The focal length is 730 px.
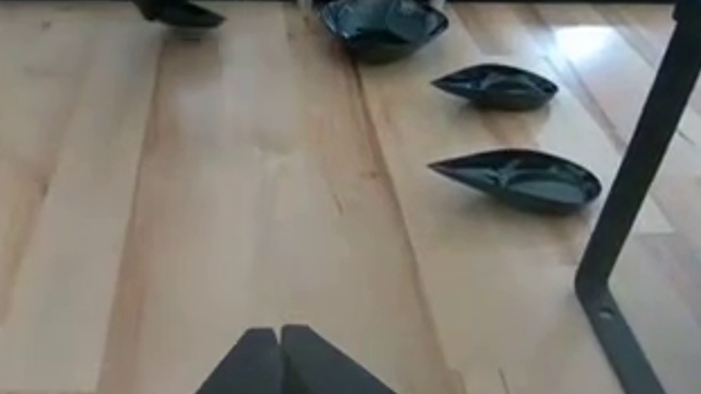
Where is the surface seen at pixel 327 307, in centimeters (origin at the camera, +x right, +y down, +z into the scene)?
(-1.1, 4.8, 32.1)

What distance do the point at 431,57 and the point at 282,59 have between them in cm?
10.5

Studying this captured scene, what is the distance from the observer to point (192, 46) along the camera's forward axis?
52.5 cm

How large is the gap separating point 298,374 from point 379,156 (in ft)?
1.12

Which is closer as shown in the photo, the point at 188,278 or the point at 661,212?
the point at 188,278

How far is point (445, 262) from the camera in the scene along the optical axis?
14.04 inches

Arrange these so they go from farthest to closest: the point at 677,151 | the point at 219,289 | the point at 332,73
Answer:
the point at 332,73 → the point at 677,151 → the point at 219,289

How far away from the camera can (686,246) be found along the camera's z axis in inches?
15.28

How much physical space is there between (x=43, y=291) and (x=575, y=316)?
9.19 inches

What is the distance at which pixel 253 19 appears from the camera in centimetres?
57.1

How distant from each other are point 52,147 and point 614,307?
0.30 m

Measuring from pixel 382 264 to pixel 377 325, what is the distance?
41 mm

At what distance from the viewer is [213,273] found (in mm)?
329

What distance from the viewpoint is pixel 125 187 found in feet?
1.23

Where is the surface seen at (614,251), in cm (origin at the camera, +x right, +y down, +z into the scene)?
(11.1, 2.4, 33.9)

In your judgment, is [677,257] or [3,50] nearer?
[677,257]

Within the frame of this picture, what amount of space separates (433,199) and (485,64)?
151 mm

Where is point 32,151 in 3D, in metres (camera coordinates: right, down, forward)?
(-0.181, -0.026, 0.395)

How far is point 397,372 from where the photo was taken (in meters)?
0.30

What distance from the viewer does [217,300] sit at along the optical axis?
316 mm

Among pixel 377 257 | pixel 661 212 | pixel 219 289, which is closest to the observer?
pixel 219 289

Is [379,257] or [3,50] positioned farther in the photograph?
[3,50]

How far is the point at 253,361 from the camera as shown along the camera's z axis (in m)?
0.09
